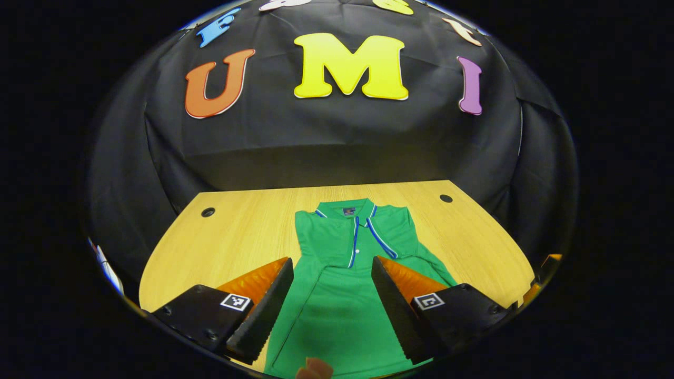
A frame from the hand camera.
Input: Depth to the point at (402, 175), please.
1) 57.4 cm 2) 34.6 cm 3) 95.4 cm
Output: 1
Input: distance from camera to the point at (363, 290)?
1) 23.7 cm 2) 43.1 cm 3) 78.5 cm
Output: 1
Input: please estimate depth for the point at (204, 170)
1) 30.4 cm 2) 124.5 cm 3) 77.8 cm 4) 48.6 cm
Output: 4
